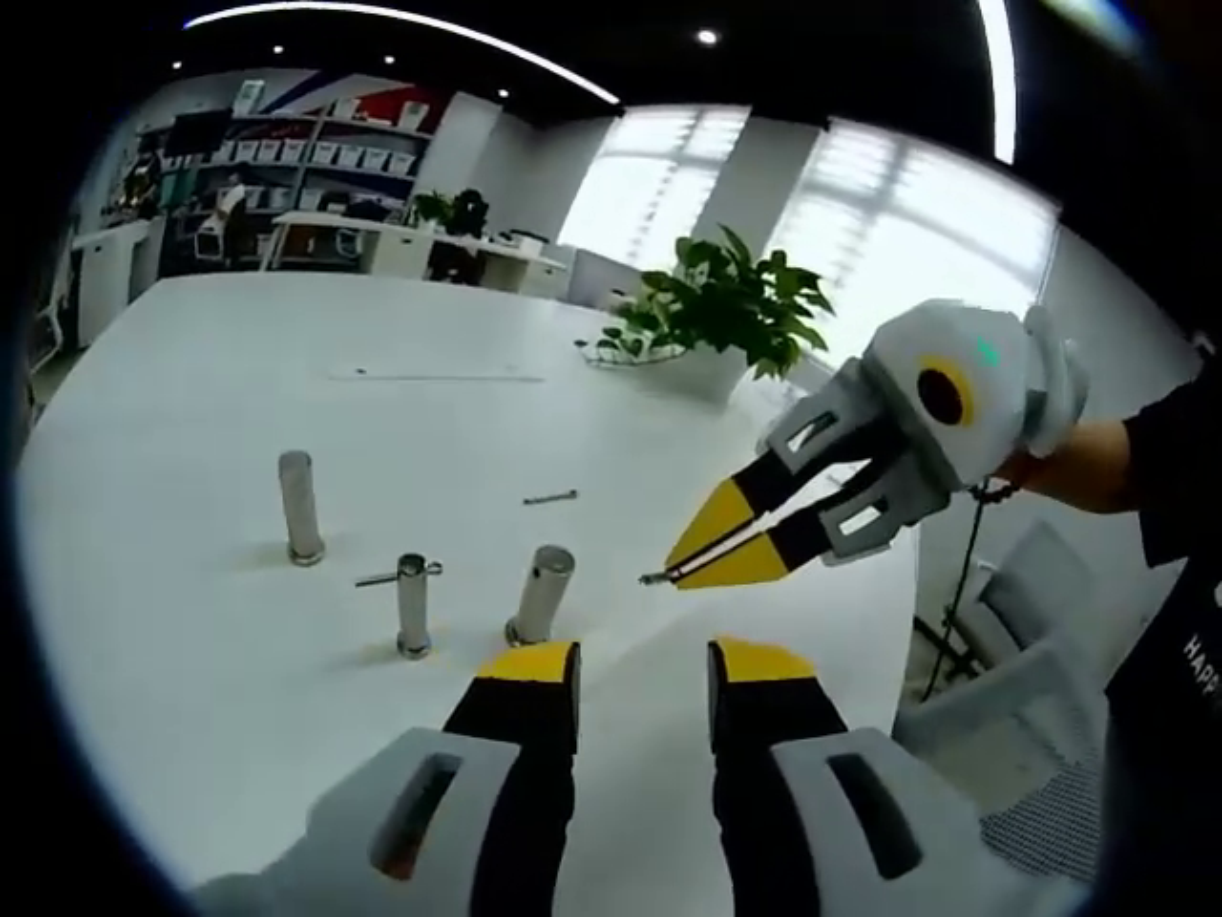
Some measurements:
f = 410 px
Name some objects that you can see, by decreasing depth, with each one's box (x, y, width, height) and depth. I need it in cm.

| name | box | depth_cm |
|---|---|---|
| white chair | [334, 229, 31, 31] | 282.7 |
| green potted plant | [412, 191, 42, 40] | 254.4 |
| white desk | [262, 212, 305, 86] | 214.5 |
| green potted plant | [577, 225, 255, 178] | 74.3 |

